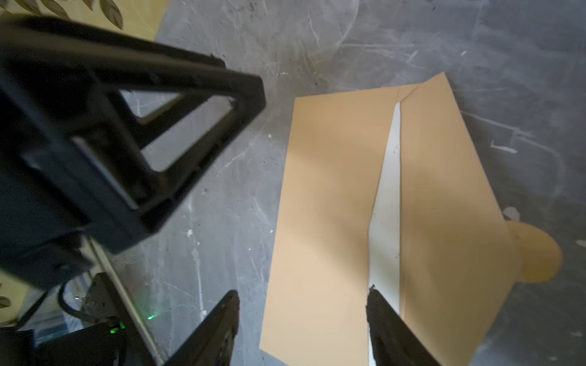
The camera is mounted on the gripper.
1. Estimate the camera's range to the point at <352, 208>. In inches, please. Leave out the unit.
6.4
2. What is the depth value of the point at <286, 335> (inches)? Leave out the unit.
6.8
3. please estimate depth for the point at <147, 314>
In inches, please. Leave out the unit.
9.9
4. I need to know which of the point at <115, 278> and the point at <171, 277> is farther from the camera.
point at <115, 278>
